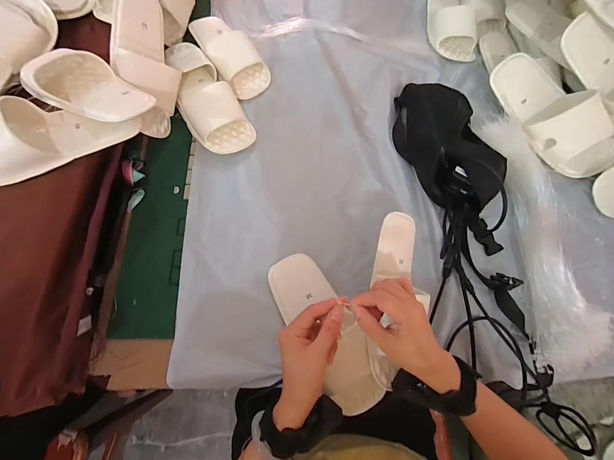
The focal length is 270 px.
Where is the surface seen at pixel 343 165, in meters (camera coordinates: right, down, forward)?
(0.068, -0.120, 0.505)

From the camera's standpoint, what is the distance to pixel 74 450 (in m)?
0.557

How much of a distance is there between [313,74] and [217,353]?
0.551 m

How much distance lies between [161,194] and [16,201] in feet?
0.578

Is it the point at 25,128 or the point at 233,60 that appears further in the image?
the point at 233,60

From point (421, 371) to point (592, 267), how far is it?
391 mm

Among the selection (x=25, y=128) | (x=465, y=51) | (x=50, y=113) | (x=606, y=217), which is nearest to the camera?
(x=25, y=128)

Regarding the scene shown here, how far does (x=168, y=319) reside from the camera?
41.1 cm

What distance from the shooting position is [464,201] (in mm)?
469

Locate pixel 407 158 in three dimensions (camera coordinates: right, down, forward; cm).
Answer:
(18.9, -13.6, 50.9)

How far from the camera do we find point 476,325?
16.35 inches

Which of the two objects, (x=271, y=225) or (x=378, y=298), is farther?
(x=271, y=225)

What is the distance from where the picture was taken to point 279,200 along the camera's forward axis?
47.3cm

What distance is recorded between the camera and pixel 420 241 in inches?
18.55

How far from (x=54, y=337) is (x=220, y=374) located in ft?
0.671

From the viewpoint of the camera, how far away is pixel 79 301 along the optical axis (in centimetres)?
34.7

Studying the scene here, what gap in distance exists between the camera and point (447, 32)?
23.65 inches

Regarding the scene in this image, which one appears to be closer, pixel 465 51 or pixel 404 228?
pixel 404 228

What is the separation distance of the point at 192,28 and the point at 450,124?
573 mm

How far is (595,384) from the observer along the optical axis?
54.0 centimetres

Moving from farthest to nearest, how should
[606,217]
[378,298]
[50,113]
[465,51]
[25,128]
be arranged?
[465,51] → [606,217] → [50,113] → [25,128] → [378,298]

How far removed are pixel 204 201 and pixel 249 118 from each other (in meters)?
0.190

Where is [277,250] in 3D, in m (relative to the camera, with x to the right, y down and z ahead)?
(-0.049, 0.035, 0.453)
